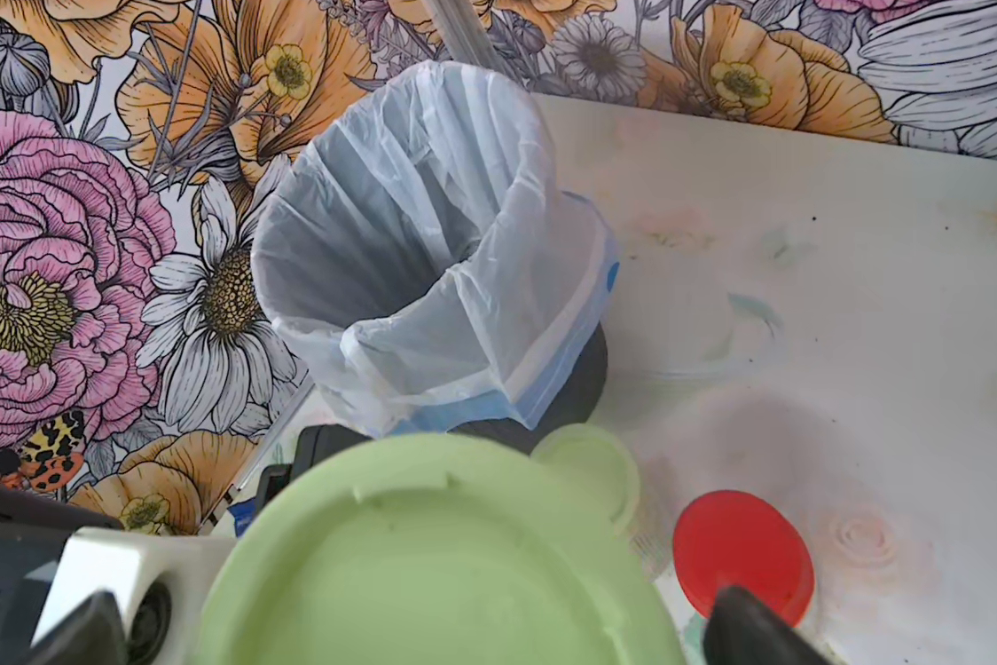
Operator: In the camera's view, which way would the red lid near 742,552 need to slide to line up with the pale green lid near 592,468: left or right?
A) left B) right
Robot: A) left
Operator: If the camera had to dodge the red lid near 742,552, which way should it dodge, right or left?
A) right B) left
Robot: B) left
